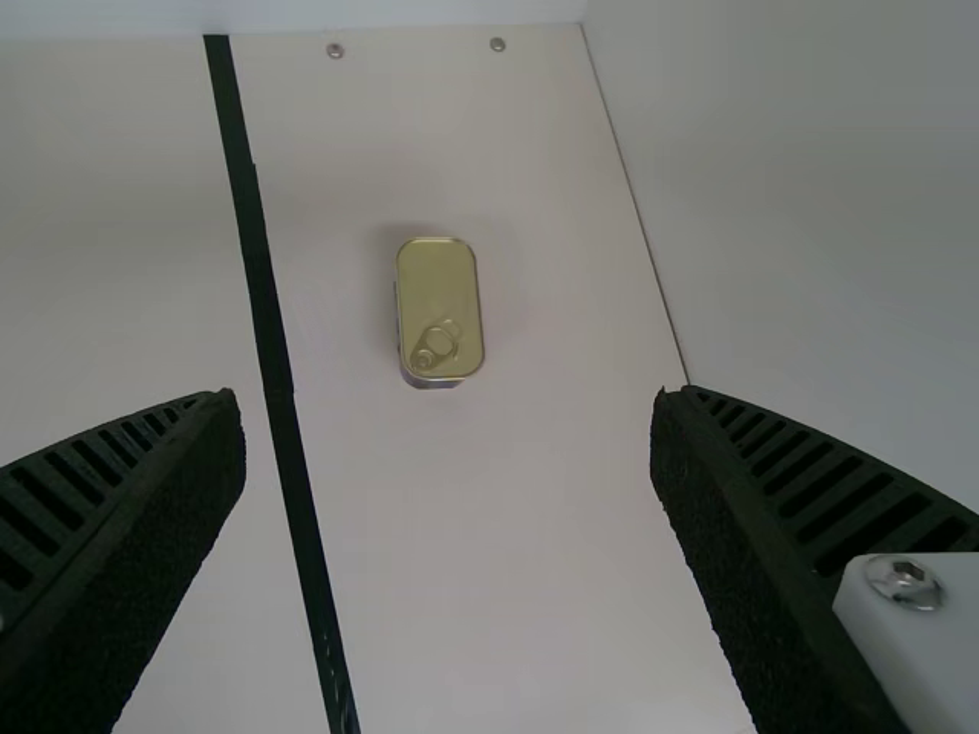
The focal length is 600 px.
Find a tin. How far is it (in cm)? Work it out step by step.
Pixel: (439, 306)
Opposite edges: (435, 238), (443, 387)
Apparent size = sqrt((443 - 435)^2 + (387 - 238)^2) = 149 px
Real size ≈ 10.4 cm
Distance = focal length * real size / apparent size = 600 * 10.4 / 149 = 41.9 cm
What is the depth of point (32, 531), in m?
0.074
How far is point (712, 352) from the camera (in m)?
0.461
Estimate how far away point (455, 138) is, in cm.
49.3
